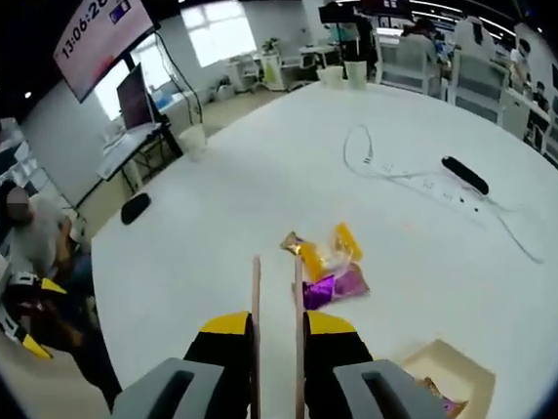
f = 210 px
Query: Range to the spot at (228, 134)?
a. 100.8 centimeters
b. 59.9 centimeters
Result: b
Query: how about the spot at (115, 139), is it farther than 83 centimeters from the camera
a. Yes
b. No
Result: a
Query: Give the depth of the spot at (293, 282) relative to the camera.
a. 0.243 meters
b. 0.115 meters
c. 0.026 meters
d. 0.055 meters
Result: a
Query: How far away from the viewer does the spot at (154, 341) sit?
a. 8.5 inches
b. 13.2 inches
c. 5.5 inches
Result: a
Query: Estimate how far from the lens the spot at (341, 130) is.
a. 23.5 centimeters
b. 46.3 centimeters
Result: b
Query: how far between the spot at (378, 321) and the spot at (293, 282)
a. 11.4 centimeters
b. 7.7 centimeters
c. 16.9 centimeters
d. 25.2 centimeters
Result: a
